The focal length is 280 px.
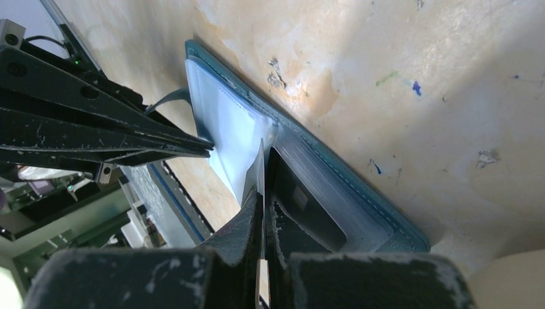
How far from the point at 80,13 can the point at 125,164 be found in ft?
0.97

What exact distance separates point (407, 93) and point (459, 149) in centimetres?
2.2

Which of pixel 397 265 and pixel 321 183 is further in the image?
pixel 321 183

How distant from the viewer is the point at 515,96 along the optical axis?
6.2 centimetres

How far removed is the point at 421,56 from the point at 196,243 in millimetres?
442

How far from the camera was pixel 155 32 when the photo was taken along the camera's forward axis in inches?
8.04

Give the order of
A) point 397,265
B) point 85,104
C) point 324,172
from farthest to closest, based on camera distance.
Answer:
point 85,104
point 324,172
point 397,265

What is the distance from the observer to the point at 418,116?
0.08 m

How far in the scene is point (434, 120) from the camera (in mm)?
79

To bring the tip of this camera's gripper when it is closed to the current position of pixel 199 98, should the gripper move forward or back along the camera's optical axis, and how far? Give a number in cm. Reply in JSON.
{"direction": "forward", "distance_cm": 2.4}

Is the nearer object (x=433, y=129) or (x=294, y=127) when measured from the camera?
(x=433, y=129)

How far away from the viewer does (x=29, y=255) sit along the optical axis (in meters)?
4.72

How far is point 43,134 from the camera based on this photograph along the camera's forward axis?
0.15 meters

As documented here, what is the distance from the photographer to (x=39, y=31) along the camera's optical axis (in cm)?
62.2

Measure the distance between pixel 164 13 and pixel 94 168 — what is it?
0.421 feet

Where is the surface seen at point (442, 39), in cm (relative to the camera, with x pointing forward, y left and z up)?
(6.8, -4.2, 2.9)

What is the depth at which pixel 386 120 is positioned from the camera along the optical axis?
91 mm

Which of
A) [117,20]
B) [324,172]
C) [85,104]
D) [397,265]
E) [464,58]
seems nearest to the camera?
[397,265]

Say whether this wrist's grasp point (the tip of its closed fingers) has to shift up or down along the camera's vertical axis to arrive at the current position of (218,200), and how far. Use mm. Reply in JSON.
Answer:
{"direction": "down", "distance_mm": 23}

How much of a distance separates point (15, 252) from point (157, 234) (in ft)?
17.91

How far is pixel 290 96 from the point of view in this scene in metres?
0.12

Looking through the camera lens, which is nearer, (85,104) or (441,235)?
(441,235)

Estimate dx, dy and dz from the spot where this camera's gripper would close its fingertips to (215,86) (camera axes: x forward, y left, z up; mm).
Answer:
(2, 27, 58)

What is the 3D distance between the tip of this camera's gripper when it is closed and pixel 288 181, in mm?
25

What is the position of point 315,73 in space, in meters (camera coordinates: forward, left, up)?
(0.105, -0.016, 0.031)

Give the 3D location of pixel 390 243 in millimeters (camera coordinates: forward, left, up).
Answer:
(102, -43, -32)

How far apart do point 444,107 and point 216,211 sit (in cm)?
26.0
